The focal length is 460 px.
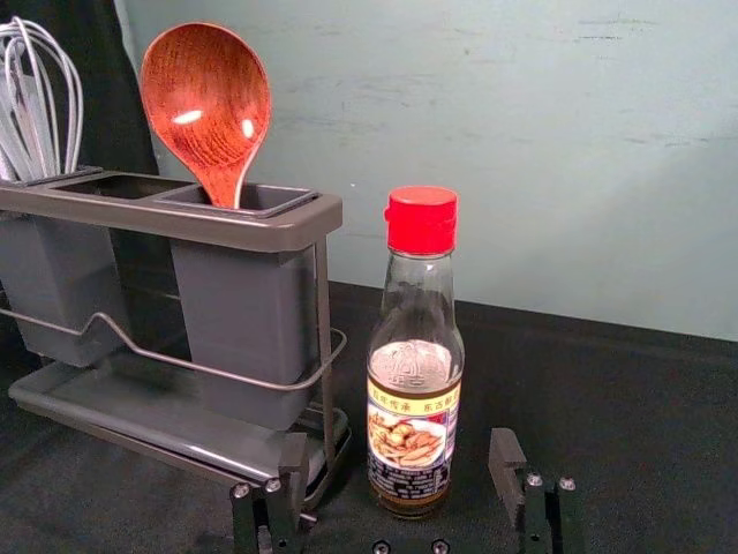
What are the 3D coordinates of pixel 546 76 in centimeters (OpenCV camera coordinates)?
(25.0, -28.3, 63.3)

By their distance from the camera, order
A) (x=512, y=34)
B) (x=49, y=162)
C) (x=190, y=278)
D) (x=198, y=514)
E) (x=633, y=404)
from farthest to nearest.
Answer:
(x=512, y=34) → (x=633, y=404) → (x=49, y=162) → (x=198, y=514) → (x=190, y=278)

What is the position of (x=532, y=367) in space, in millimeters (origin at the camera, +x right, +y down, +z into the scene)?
(132, 72, 365)

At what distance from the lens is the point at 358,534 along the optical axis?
22.9cm

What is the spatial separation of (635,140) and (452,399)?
1.941 feet

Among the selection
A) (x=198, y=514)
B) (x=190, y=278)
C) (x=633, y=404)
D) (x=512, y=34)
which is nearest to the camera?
(x=190, y=278)

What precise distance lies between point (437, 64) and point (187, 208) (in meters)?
0.585

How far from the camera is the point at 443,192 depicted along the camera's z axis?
19.1 centimetres

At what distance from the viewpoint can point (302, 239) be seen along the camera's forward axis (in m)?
0.188

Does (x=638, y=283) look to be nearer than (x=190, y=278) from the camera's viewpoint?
No

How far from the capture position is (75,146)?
262 mm

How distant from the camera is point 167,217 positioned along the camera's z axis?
0.196 meters

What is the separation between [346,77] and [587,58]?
351 mm

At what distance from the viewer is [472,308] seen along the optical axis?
459 mm

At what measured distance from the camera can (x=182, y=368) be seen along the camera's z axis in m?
0.341

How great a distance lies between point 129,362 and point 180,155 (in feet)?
0.638

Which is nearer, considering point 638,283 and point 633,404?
point 633,404

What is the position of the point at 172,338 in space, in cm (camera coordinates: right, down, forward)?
(-18.4, 5.7, 42.6)

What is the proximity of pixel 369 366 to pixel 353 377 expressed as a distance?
0.146 metres

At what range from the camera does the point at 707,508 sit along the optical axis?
0.827 ft

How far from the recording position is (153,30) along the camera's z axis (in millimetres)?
798

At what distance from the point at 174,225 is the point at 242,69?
89 mm

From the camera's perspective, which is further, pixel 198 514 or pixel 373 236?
pixel 373 236
